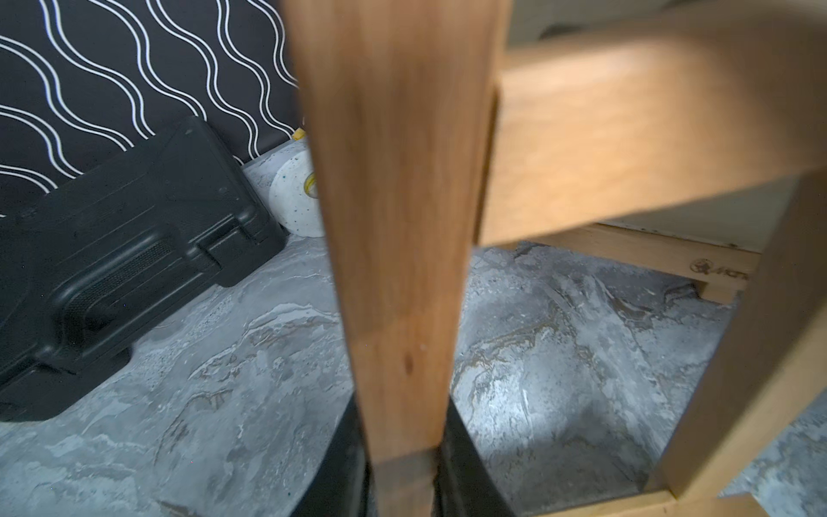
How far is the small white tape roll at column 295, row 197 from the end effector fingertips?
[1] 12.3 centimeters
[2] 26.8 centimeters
2
